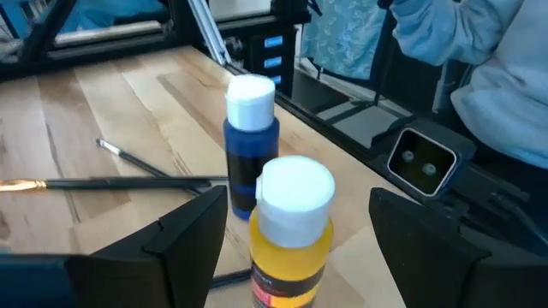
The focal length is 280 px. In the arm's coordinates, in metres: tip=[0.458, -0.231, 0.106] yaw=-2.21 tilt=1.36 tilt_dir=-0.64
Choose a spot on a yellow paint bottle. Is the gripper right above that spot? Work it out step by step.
Yellow paint bottle: pixel (289, 230)
Where the gripper would land: (301, 204)
Offset right in the image ≈ -0.006 m
Offset up in the image ≈ -0.018 m
Image right, in the arm's axes = (cos(yaw), sin(yaw)) = (cos(-2.21), sin(-2.21)) = (-0.597, -0.803)
Image up, in the arm's axes = (-sin(yaw), cos(yaw)) = (0.803, -0.597)
Move = offset right * image right + offset up * image up = -0.006 * (-0.597, -0.803) + (-0.018) * (0.803, -0.597) = (-0.011, 0.016) m
Target = tip + move = (0.458, -0.231) + (-0.011, 0.016) = (0.447, -0.215) m
Length of the move = sqrt((-0.011)^2 + 0.016^2) = 0.019 m
Lined up (within 0.02 m)? 0.019 < 0.02, so yes
